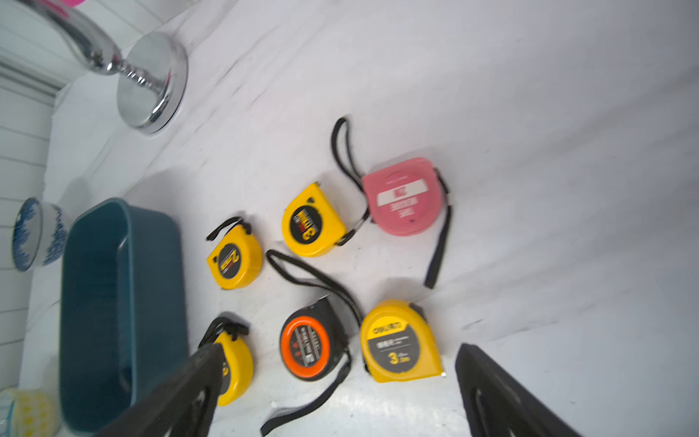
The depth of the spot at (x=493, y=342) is 18.3 centimetres.
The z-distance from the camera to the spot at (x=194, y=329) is 30.6 centimetres.
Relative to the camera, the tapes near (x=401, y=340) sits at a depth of 18.5 centimetres.
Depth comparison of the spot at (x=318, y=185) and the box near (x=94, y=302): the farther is the box near (x=94, y=302).
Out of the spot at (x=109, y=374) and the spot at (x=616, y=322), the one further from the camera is the spot at (x=109, y=374).
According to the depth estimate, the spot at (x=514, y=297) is 18.1 centimetres from the camera.
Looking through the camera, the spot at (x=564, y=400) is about 16.3 centimetres away.
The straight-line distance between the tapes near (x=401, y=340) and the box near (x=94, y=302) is 42.4 centimetres.
